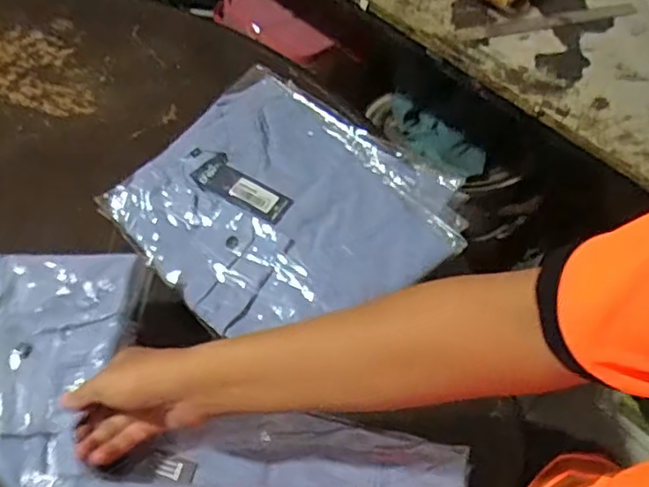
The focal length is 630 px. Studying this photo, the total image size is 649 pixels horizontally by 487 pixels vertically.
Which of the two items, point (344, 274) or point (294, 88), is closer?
point (344, 274)

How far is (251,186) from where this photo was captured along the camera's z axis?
2.280 ft

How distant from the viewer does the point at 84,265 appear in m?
0.583

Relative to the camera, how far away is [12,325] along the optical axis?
545 millimetres

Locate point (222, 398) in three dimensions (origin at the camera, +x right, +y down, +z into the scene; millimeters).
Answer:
(-75, 113, 458)

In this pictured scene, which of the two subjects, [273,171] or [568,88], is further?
[568,88]

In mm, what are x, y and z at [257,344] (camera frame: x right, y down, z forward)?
(-49, 73, 452)

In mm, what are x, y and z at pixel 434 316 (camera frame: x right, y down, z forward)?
(71, 47, 408)

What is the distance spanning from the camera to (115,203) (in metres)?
0.694

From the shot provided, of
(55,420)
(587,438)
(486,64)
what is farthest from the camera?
(486,64)

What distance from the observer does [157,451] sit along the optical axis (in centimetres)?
53.2

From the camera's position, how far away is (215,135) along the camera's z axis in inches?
29.12

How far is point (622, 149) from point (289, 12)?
2.657ft

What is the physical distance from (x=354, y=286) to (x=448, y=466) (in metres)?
0.193

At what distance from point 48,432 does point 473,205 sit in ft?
3.230

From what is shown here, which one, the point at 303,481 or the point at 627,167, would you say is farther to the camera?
the point at 627,167

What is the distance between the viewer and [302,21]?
4.407 ft

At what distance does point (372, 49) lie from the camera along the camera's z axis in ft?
4.244

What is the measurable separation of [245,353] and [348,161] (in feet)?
1.147

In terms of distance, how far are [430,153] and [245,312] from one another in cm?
77.6

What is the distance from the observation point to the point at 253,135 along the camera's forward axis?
0.744 metres

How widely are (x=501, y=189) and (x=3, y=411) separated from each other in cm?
101.6

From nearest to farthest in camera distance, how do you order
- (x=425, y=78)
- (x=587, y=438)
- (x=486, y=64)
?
(x=587, y=438) < (x=486, y=64) < (x=425, y=78)
